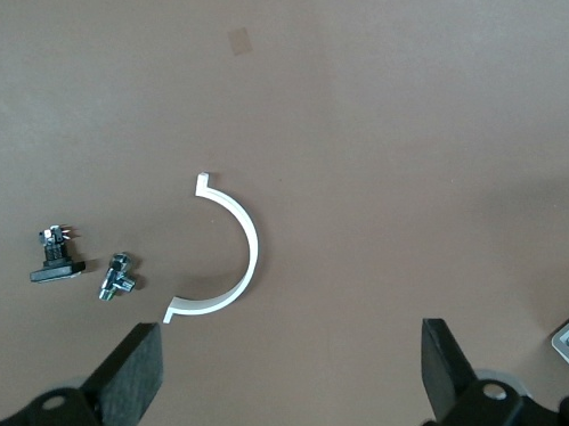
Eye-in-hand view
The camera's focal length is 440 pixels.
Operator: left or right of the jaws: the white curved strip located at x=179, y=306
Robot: Left, no doubt.
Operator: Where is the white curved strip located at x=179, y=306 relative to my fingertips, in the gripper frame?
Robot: It's 168 mm to the left, 150 mm down and 374 mm forward.
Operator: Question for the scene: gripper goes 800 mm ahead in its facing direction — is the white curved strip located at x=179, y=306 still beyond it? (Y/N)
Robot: N
